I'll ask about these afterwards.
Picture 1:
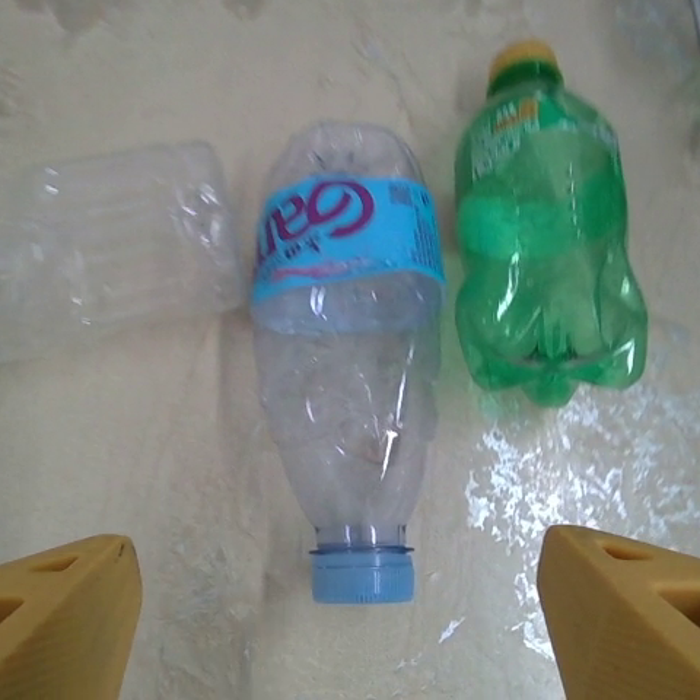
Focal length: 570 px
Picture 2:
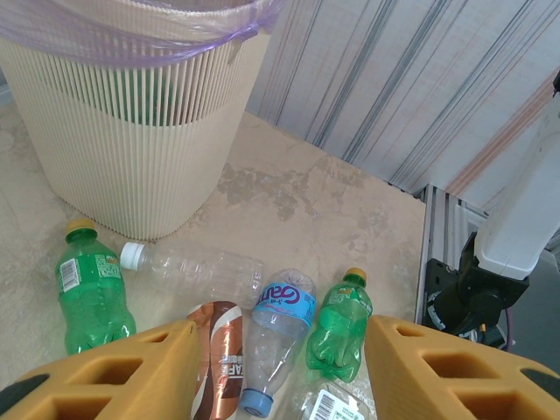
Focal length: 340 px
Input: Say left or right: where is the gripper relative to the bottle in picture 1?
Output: Left
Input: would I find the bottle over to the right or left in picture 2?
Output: Left
